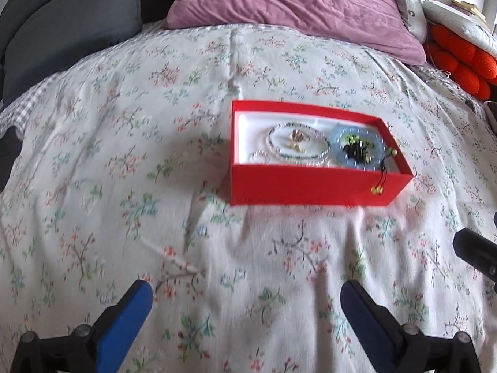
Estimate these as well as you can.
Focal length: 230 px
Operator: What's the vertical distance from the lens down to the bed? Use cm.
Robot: The camera is at 17.8 cm.
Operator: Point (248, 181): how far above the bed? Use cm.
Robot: It's 2.9 cm up.
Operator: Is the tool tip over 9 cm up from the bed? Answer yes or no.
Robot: No.
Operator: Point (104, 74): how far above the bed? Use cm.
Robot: Its height is 1.6 cm.
